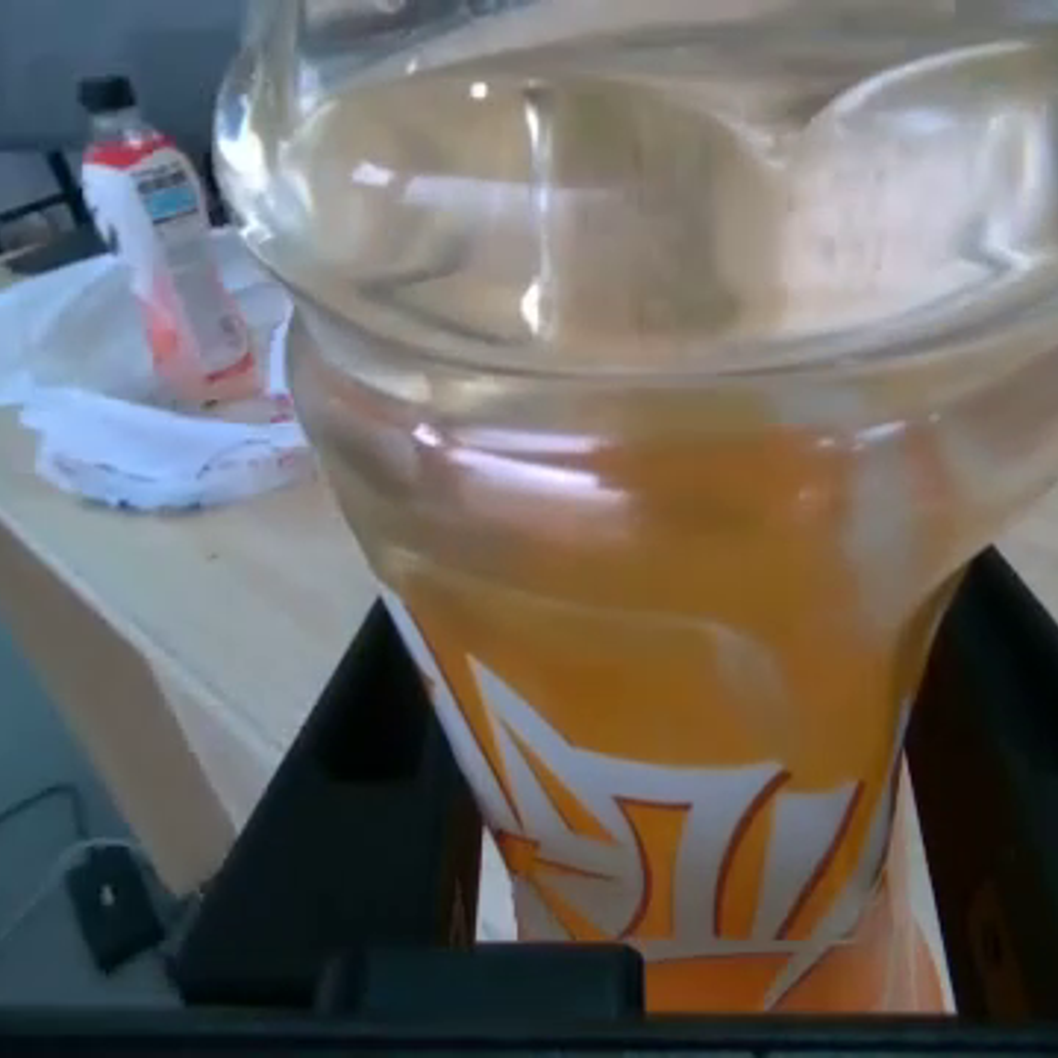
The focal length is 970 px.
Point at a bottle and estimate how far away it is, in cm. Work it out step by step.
Pixel: (142, 189)
Endpoints: (122, 257), (206, 223)
Size in pixels = sqrt((206 - 122)**2 + (257 - 223)**2) = 91 px
Real size ~ 5.7 cm
Distance from the camera = focal length * real size / size in pixels = 970 * 5.7 / 91 = 60.8 cm
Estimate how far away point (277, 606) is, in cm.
47.4
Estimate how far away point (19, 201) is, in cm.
134.1
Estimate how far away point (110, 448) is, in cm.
58.0
